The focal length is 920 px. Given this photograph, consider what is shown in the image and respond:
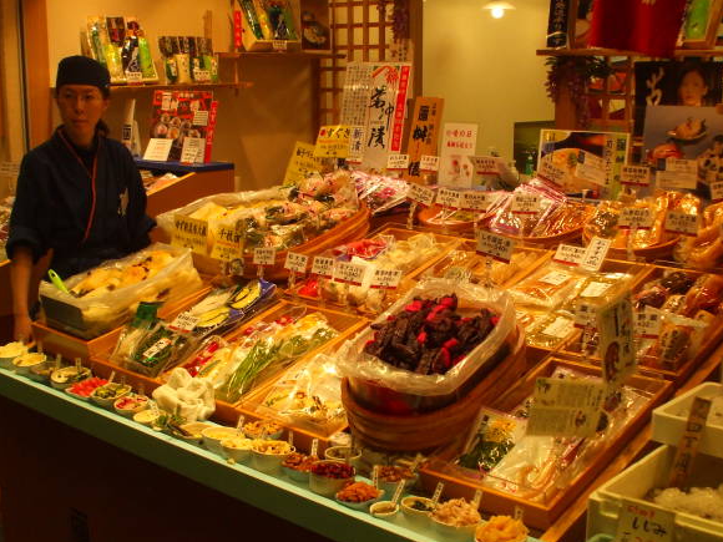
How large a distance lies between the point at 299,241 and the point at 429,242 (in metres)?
0.50

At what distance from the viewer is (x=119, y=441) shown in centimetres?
279

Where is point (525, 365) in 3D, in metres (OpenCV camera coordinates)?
(0.47, 0.27, 2.66)

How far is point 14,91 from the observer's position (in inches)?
253

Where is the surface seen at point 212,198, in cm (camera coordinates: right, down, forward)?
(-64, -31, 398)

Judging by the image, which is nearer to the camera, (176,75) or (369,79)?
(369,79)

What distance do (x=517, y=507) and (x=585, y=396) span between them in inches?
11.5

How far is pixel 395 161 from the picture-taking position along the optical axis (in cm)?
437

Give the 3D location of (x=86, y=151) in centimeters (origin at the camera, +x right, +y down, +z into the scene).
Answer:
(-111, -48, 370)

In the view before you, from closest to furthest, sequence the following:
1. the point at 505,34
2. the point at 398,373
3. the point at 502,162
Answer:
the point at 398,373 < the point at 502,162 < the point at 505,34

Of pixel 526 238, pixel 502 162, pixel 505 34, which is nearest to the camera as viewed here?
pixel 526 238

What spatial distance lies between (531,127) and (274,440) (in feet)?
21.0

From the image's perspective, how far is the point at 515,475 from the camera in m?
2.25

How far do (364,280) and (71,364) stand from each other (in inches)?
43.7

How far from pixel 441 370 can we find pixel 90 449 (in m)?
1.35

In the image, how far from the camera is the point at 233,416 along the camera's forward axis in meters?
2.73

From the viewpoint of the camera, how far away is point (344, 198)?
3914mm

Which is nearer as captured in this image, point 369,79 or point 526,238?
point 526,238

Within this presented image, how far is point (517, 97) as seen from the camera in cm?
1197

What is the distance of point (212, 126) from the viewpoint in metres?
6.02

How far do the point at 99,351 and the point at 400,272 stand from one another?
1.09 metres

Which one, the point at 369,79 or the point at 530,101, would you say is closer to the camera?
the point at 369,79

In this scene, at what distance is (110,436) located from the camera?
2818 mm
